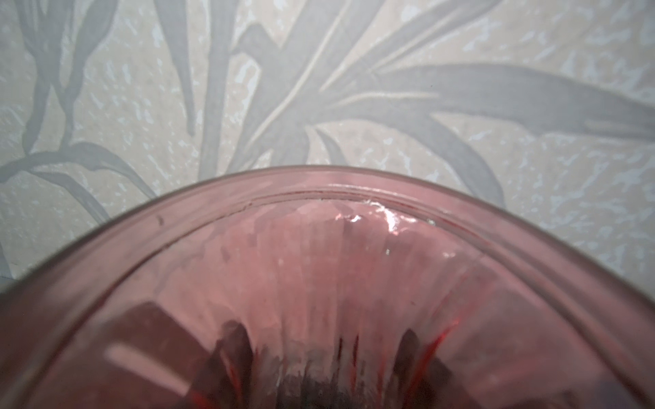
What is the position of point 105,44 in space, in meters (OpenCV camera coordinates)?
(-0.169, -0.120, 0.182)

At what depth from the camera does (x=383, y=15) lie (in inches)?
5.87

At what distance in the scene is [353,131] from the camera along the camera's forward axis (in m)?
0.18

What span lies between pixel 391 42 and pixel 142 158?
0.766 ft

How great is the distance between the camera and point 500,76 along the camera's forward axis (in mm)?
153

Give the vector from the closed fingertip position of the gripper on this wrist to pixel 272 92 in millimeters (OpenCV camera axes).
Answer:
(-35, -133, 84)

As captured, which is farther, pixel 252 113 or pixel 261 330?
pixel 252 113

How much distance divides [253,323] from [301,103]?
0.15 m

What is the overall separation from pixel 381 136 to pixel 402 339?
0.450 feet

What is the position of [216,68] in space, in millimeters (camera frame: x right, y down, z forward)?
(-79, -100, 177)

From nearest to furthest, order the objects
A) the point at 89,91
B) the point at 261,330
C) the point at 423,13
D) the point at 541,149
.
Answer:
the point at 261,330 < the point at 423,13 < the point at 541,149 < the point at 89,91

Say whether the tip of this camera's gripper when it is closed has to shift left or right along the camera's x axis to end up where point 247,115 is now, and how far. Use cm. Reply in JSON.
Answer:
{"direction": "left", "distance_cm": 5.8}

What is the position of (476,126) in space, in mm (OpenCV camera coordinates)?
(114, -54, 166)

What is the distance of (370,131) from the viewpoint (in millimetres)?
179

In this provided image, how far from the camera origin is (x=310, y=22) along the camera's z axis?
15.6 centimetres

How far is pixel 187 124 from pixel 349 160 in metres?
0.14

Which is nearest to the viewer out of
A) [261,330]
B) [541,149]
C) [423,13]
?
[261,330]

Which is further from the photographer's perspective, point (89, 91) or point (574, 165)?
point (89, 91)

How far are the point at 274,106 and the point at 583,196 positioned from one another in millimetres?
245

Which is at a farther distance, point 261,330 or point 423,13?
point 423,13

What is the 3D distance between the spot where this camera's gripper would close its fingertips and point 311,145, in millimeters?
137

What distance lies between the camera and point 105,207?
24.7cm

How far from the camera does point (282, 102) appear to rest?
18.0cm

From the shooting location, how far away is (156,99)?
0.635 feet

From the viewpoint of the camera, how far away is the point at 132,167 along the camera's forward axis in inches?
8.80

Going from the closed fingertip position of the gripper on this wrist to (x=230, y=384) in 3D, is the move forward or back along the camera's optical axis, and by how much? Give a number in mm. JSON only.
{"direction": "back", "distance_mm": 27}

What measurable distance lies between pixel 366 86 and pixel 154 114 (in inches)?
7.12
